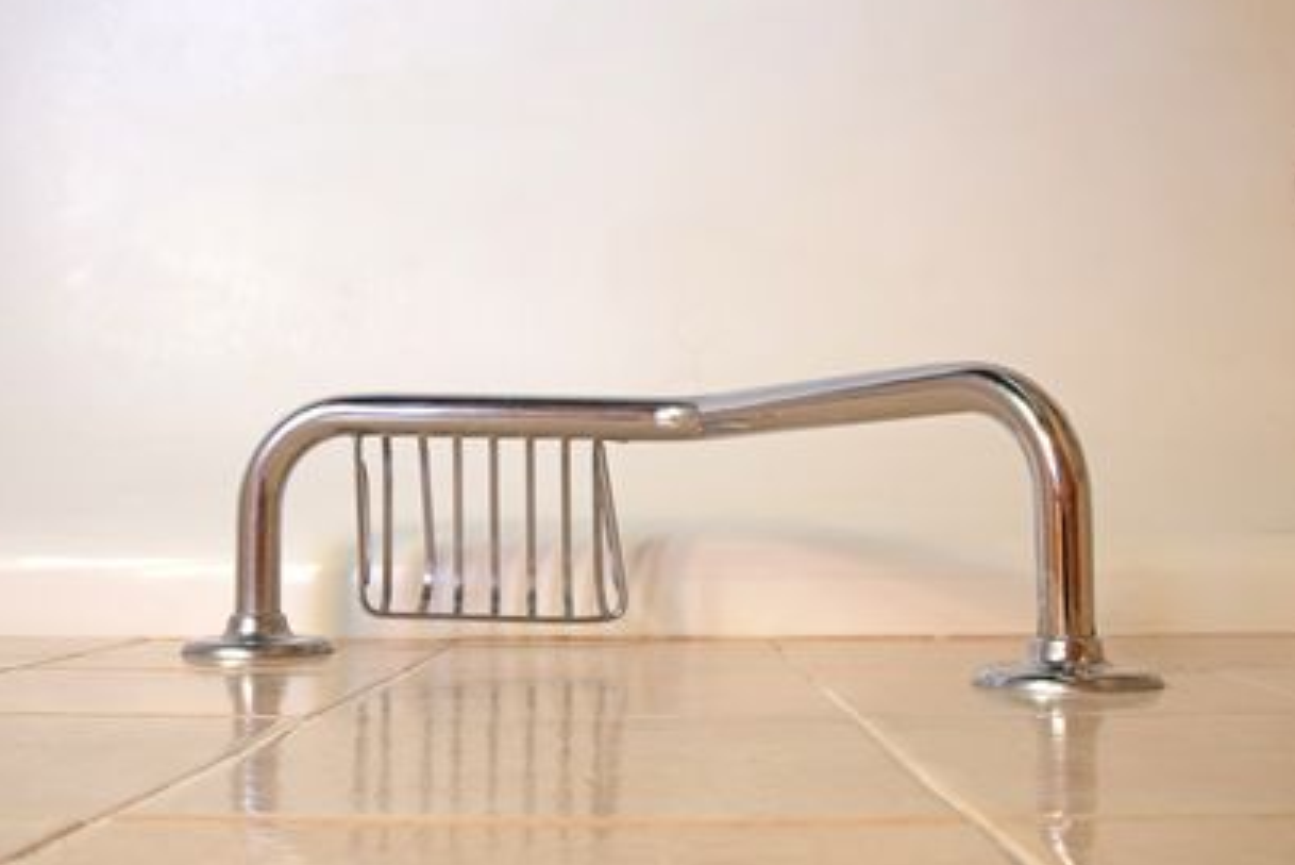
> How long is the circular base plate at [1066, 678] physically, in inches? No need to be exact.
3 inches.
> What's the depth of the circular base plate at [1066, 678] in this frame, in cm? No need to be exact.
85 centimetres.
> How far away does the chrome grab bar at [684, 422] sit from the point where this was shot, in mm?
1003 millimetres.
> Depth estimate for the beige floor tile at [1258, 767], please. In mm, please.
651 millimetres.
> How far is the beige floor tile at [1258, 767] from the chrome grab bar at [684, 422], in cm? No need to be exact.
42 centimetres.
